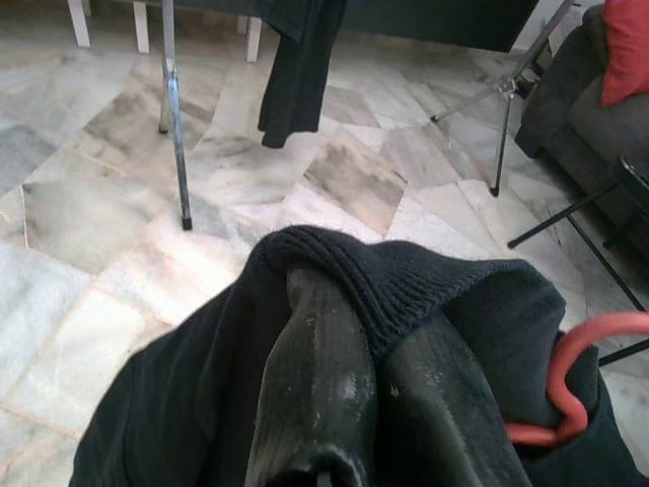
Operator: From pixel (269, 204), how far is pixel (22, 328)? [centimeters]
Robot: 58.8
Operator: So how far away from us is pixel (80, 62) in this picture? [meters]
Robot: 1.265
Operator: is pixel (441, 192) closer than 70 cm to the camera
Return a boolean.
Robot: False
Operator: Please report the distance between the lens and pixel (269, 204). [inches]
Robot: 43.0
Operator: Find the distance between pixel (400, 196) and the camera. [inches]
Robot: 49.6
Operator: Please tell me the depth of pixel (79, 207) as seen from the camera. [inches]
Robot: 36.8
